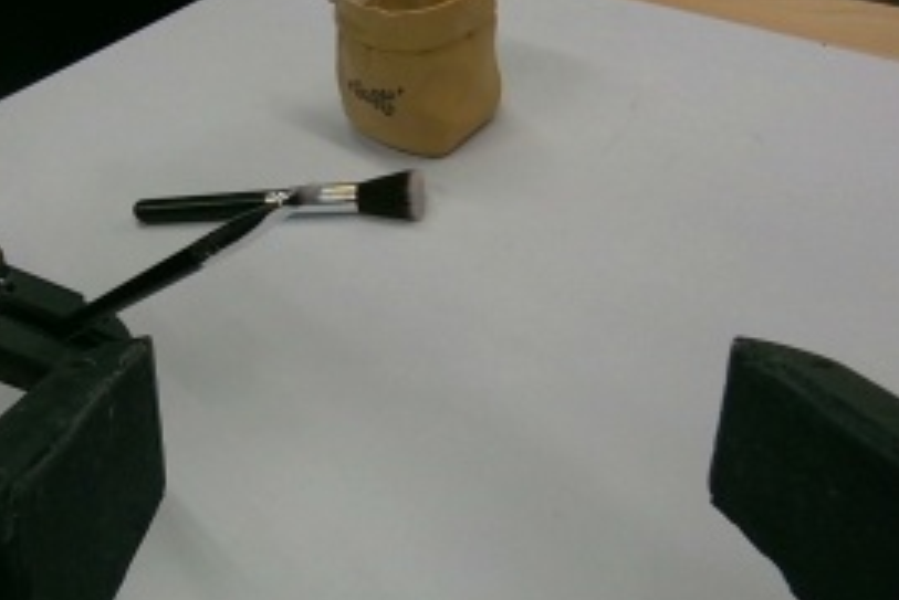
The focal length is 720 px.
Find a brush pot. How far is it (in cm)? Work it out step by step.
Location: (416, 38)
Endpoints: (341, 55), (494, 47)
Span in the image = √((494 − 341)² + (55 − 47)²) = 153 px
True span ≈ 7.2 cm
Depth = focal length × true span / span in the image = 720 × 7.2 / 153 = 33.9 cm
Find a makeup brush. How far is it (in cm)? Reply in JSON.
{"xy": [386, 197], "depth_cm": 33.1}
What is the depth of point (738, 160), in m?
0.33
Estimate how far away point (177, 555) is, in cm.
24.0
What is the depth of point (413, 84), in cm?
33.5
